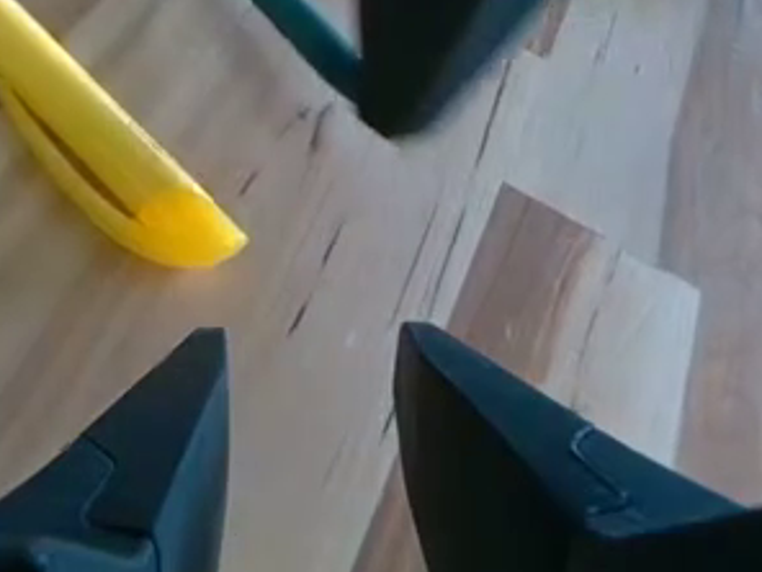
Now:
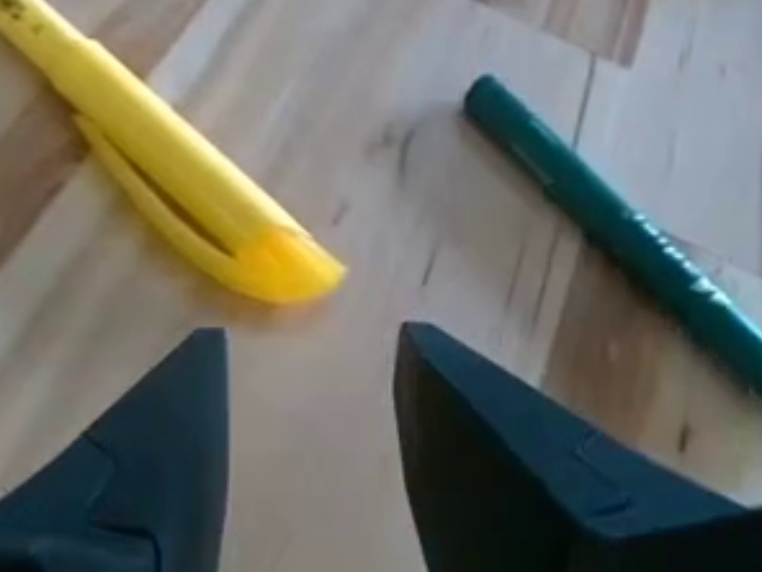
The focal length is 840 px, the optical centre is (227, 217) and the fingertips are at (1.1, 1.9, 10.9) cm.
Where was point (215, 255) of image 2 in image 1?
[119, 218]
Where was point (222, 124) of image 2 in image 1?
[135, 90]
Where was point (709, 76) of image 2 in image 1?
[623, 72]
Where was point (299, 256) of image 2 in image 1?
[203, 223]
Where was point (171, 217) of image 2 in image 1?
[76, 178]
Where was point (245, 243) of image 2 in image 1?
[150, 208]
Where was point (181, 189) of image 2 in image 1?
[89, 151]
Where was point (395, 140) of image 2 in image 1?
[310, 114]
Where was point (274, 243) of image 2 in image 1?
[178, 209]
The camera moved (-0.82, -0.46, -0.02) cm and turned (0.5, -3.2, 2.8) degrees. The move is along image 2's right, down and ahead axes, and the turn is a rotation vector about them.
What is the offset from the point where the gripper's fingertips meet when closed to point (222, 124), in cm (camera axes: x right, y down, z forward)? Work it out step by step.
Match in image 1: (135, 90)
Lens distortion: small
Corrected for the turn = (135, 90) rotated by (-0.5, 3.2, -2.8) degrees = (176, 102)
Disparity in x = 176 - 222 = -46 px
Pixels from centre = 176 - 227 = -51 px
Depth = (focal length × move right - pixels from centre × move ahead) / disparity = (840 × (-0.82) - (-51) × (-0.02)) / (-46) = (-688.8 - 1.02) / (-46) = -689.82 / (-46) = 15.0 cm
Right of the camera = (x - centre x) × depth / focal length = (222 - 227) × 15.0 / 840 = -0.1 cm
Down from the camera = (y - centre y) × depth / focal length = (124 - 217) × 15.0 / 840 = -1.7 cm
Offset = (right, down, depth) - fingertips = (-0.1, -1.7, 15.0) - (1.1, 1.9, 10.9) = (-1.2, -3.6, 4.1) cm
Between the fingers? no
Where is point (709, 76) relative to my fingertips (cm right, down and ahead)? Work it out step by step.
Match in image 1: (623, 72)
Lens distortion: small
Corrected for the turn = (623, 72) rotated by (-0.5, 3.2, -2.8) degrees = (674, 55)
Disparity in x = 674 - 709 = -35 px
Pixels from centre = 674 - 227 = 447 px
Depth = (focal length × move right - pixels from centre × move ahead) / disparity = (840 × (-0.82) - 447 × (-0.02)) / (-35) = (-688.8 - (-8.94)) / (-35) = -679.86 / (-35) = 19.4 cm
Right of the camera = (x - centre x) × depth / focal length = (709 - 227) × 19.4 / 840 = 11.1 cm
Down from the camera = (y - centre y) × depth / focal length = (76 - 217) × 19.4 / 840 = -3.3 cm
Offset = (right, down, depth) - fingertips = (11.1, -3.3, 19.4) - (1.1, 1.9, 10.9) = (10.0, -5.2, 8.5) cm
Between the fingers? no
